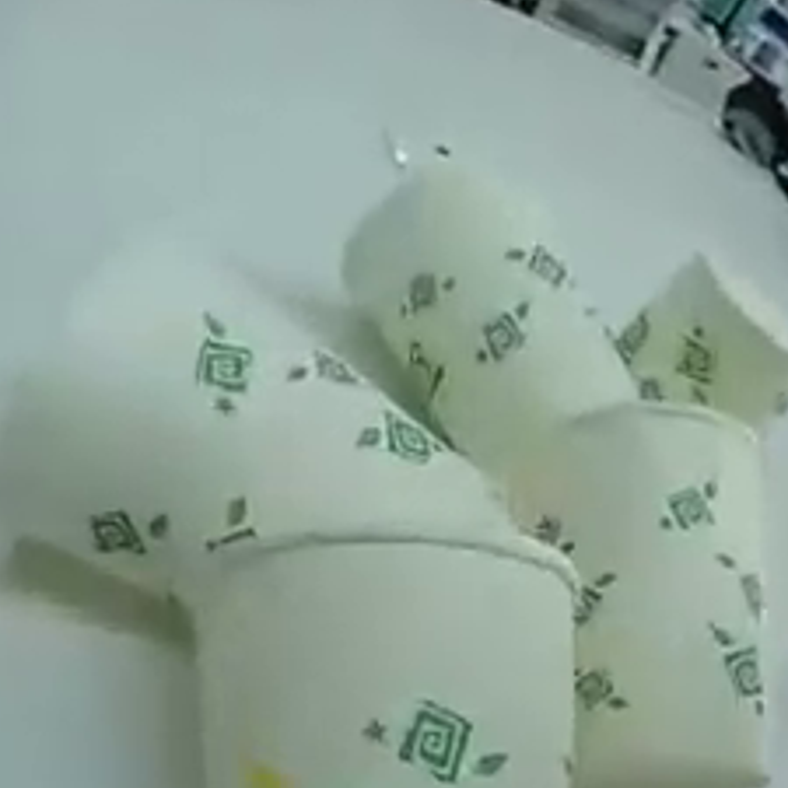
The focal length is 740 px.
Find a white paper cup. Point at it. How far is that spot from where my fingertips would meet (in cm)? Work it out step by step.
Where the fingertips would meet: at (382, 787), depth ≈ 12.4 cm
White paper cup: at (460, 278), depth ≈ 20.3 cm
Forward = object depth - fingertip depth = 20.3 - 12.4 = 7.9 cm
Right of the fingertips ≈ 2.0 cm
Down from the fingertips ≈ -11.4 cm
Distance = sqrt(forward^2 + right^2 + down^2) = sqrt(7.9^2 + 2.0^2 + (-11.4)^2) = 14.0 cm
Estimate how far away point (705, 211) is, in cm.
54.6
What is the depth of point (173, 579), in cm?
13.5
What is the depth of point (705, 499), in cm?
16.3
